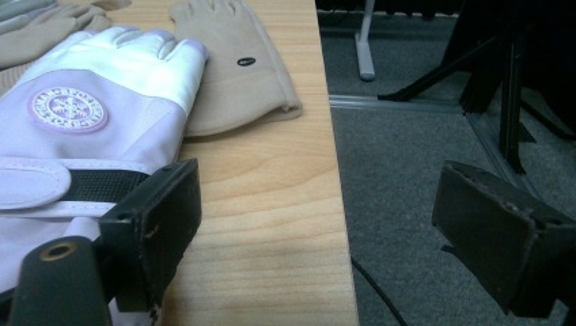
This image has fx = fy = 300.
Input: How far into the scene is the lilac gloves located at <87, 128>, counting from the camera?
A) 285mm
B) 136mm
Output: B
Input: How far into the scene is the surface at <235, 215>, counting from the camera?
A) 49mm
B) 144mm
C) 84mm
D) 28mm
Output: B
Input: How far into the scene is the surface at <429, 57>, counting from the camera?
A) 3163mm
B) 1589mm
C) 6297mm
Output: B
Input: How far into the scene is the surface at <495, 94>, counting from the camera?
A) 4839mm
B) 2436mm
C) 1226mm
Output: C
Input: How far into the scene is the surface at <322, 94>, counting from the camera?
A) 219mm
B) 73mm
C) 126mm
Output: A
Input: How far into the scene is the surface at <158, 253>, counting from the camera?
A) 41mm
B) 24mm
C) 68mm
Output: C
